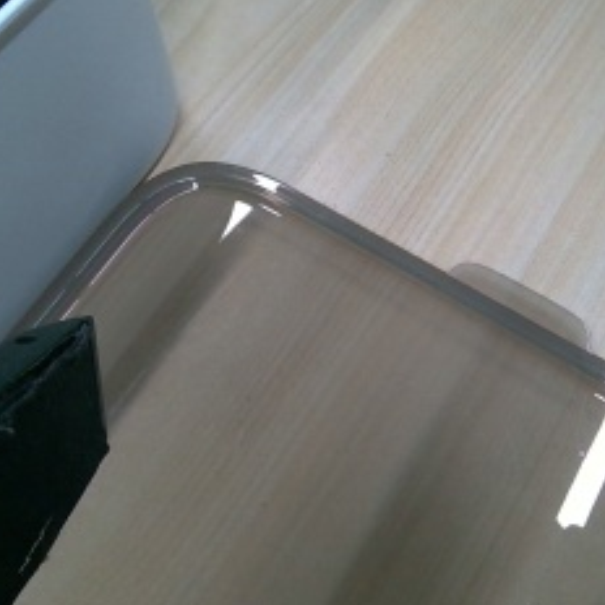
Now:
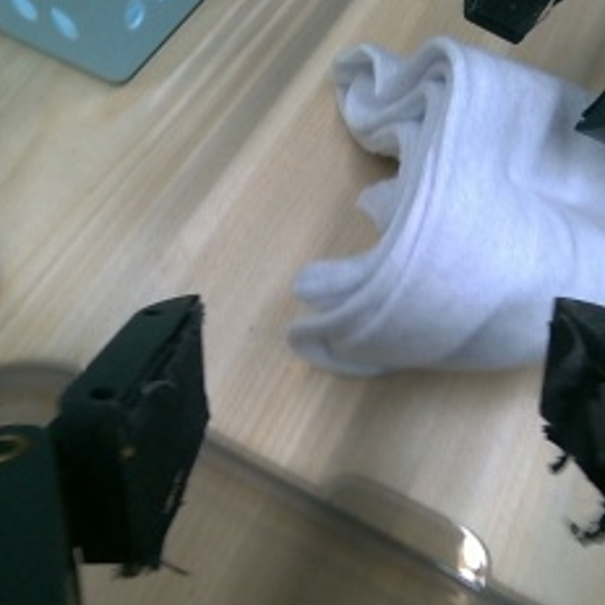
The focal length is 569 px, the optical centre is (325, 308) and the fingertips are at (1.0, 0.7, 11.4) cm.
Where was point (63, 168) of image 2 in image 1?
[233, 28]
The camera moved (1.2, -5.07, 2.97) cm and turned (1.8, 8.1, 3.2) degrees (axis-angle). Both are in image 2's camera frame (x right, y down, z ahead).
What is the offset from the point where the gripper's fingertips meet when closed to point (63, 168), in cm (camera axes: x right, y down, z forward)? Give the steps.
Match in image 1: (233, 28)
Lens distortion: small
Without the rotation = (233, 28) rotated by (-1.8, -8.1, -3.2) degrees = (134, 48)
Disparity in y = 48 - 168 = -120 px
Pixels from centre = 48 - 308 = -260 px
Depth = (focal length × move down - pixels from centre × move ahead) / disparity = (569 × (-5.07) - (-260) × 2.97) / (-120) = (-2884.83 - (-772.2)) / (-120) = -2112.63 / (-120) = 17.6 cm
Right of the camera = (x - centre x) × depth / focal length = (63 - 325) × 17.6 / 569 = -8.1 cm
Down from the camera = (y - centre y) × depth / focal length = (168 - 308) × 17.6 / 569 = -4.3 cm
Offset = (right, down, depth) - fingertips = (-8.1, -4.3, 17.6) - (1.0, 0.7, 11.4) = (-9.1, -5.0, 6.2) cm
Between the fingers? no
